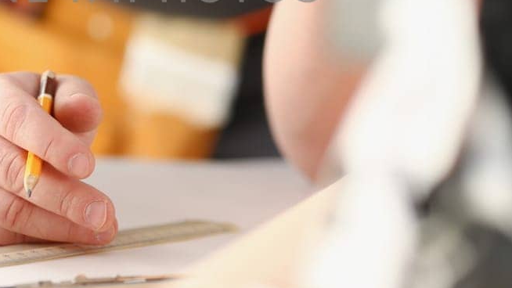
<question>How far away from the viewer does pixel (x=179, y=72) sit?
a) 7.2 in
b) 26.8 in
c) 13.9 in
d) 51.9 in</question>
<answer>d</answer>
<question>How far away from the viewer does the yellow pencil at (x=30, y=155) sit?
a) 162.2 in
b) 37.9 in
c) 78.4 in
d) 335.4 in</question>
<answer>b</answer>
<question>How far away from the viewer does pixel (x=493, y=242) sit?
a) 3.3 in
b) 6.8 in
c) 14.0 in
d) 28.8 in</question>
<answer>d</answer>
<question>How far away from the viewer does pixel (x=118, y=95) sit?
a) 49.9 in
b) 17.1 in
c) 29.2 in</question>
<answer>a</answer>
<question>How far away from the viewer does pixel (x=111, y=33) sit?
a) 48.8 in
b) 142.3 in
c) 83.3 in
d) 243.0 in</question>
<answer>a</answer>
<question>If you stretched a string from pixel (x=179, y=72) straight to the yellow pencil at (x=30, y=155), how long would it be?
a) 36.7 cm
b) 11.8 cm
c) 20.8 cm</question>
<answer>a</answer>
